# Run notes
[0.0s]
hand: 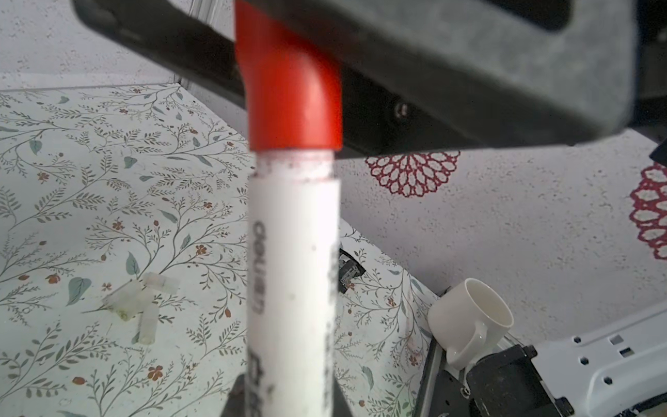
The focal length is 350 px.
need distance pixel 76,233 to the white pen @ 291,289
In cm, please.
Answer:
42.7
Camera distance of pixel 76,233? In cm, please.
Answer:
36.6
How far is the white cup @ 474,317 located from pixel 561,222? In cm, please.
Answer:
22.2
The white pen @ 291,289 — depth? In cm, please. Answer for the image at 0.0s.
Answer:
5.3
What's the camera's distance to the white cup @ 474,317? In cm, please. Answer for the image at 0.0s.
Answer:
51.6
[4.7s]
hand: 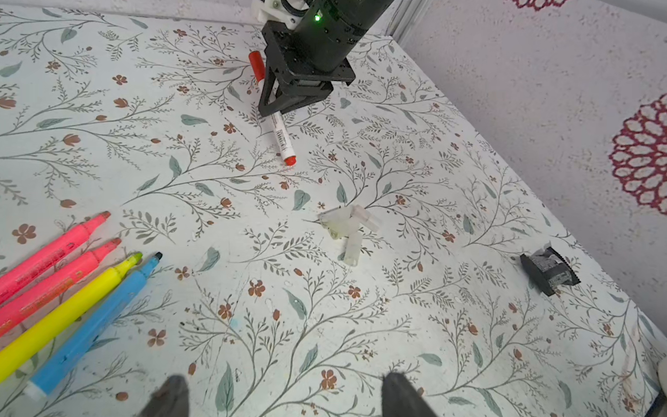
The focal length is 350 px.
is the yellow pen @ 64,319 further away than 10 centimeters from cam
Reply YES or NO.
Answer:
YES
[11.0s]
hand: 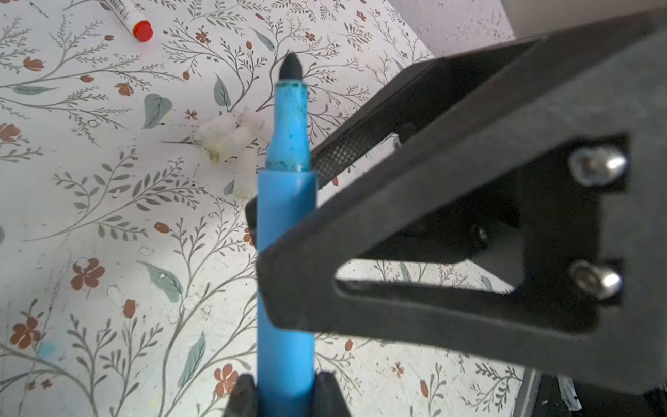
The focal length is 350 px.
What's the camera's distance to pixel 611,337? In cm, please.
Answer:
7.4
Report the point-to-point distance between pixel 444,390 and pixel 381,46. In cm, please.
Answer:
38.6
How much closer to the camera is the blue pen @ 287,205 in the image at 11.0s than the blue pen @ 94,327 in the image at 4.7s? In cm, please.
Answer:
15.5
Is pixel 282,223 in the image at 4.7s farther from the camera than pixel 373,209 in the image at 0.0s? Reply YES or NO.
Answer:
NO
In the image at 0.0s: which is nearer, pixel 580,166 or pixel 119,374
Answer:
pixel 119,374
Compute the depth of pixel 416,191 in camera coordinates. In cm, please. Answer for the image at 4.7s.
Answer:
51.3
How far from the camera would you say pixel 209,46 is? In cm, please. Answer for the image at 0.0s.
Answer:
7.2
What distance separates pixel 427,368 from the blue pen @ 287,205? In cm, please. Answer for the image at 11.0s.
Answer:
25.3
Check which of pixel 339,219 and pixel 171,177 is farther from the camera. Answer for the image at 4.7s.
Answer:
pixel 339,219
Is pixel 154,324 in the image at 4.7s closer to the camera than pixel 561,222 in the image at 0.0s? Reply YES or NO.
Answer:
YES
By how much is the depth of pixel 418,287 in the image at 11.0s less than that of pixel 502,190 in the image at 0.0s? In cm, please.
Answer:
54.1
